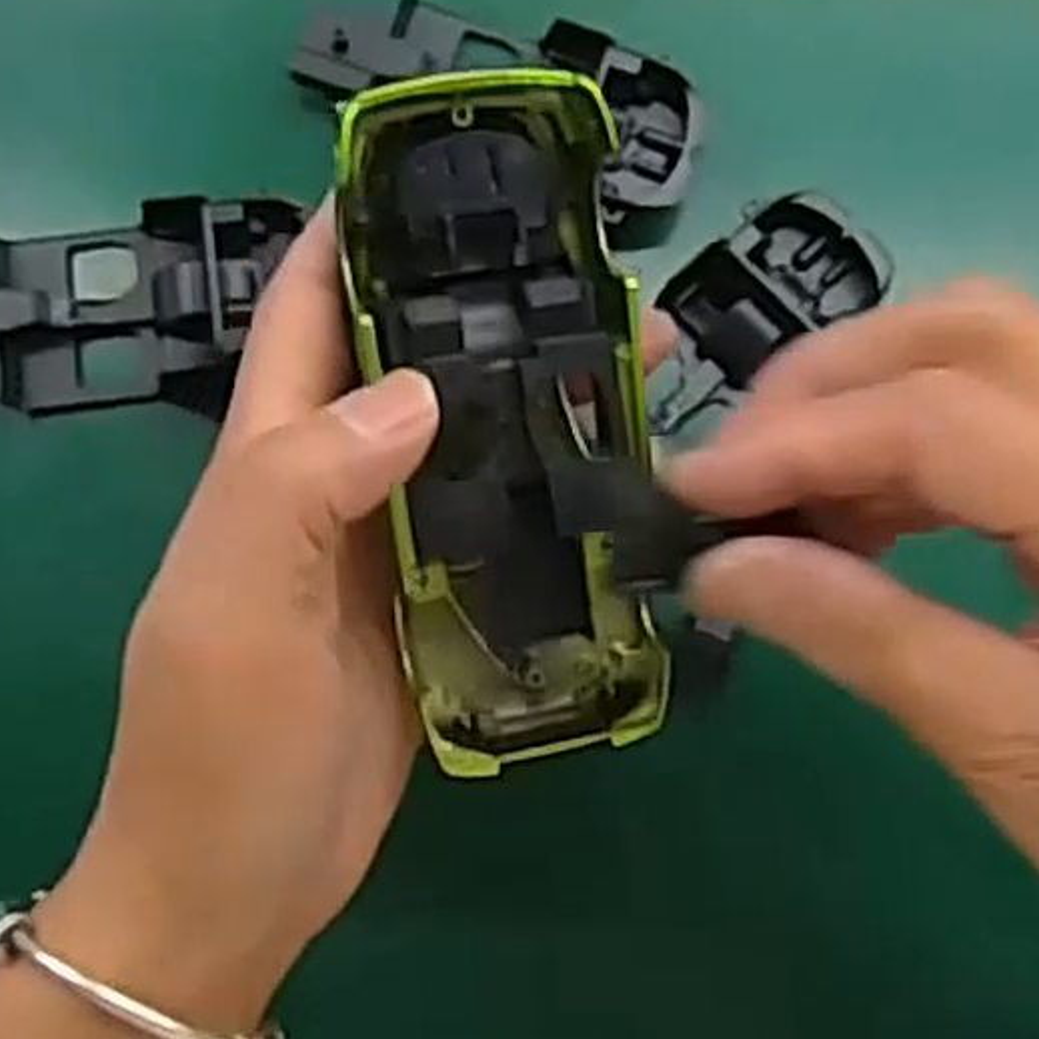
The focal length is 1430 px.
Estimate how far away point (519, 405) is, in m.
0.27
